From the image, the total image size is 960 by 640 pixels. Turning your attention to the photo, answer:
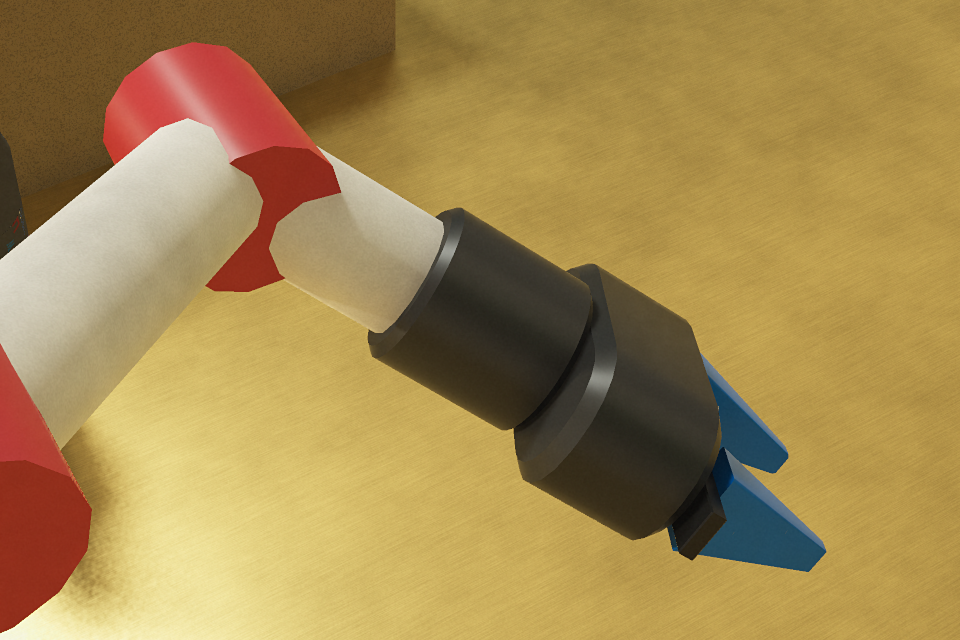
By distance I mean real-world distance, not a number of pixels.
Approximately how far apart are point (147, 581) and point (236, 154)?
0.258m

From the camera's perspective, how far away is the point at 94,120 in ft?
2.732

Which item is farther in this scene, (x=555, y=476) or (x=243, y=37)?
(x=243, y=37)

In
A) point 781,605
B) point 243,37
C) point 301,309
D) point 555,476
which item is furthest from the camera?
point 243,37

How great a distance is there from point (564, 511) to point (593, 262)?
162 millimetres

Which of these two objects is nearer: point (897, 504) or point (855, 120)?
point (897, 504)

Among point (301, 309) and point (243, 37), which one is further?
point (243, 37)

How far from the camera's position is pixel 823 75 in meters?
0.938

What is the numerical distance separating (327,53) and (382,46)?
0.039 metres

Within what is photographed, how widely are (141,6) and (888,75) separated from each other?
0.427 meters

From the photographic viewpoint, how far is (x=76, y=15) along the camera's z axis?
78.8 centimetres

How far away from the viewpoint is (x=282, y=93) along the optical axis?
904 millimetres

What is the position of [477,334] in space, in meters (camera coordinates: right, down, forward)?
(-0.001, 0.005, 0.505)

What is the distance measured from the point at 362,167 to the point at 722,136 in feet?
0.655

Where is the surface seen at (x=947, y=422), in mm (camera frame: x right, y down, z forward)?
(215, 47, 746)

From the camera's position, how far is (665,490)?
1.646 ft

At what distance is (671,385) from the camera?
20.04 inches

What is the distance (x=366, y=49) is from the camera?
925mm

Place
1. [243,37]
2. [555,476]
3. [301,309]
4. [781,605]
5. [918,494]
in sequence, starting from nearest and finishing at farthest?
[555,476], [781,605], [918,494], [301,309], [243,37]

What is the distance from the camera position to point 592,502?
50.7cm

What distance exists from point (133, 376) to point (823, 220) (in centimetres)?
36.1

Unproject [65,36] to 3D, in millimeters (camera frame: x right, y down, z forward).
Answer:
(-202, -138, 791)

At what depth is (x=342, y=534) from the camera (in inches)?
27.01
